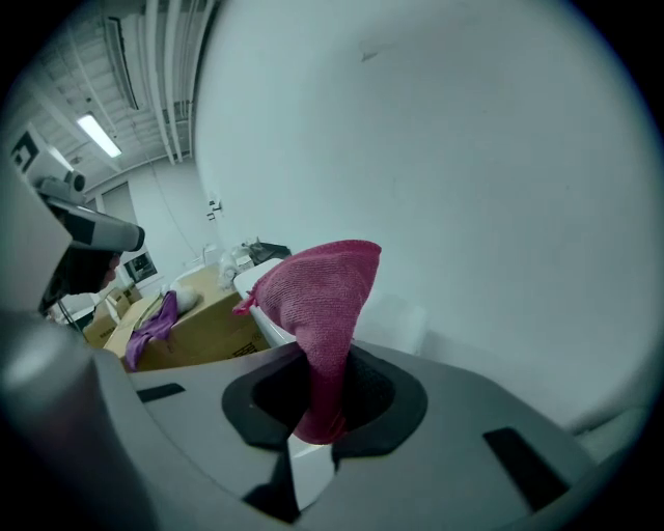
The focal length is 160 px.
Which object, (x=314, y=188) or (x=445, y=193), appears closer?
(x=445, y=193)

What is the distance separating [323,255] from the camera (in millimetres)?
103

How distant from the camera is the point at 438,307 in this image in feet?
0.752

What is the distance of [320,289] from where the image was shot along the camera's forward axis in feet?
0.311

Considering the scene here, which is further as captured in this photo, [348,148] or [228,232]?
[228,232]

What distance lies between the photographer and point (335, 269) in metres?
0.099

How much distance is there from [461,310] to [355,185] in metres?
0.273

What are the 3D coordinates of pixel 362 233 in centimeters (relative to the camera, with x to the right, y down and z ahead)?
(6.1, -5.2, 28.8)

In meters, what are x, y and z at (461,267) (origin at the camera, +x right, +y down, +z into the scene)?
(0.183, 0.008, 0.181)

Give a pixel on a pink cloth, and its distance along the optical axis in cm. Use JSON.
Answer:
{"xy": [316, 302], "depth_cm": 9.1}

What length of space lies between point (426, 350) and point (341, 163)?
0.413 m

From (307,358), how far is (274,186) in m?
0.509

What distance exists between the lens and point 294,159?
1.121 ft

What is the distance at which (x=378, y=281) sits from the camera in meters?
0.306

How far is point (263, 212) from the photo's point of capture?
0.604m

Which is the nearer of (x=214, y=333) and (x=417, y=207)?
(x=417, y=207)

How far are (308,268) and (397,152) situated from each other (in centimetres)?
20.6

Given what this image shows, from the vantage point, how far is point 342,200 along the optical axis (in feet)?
0.952
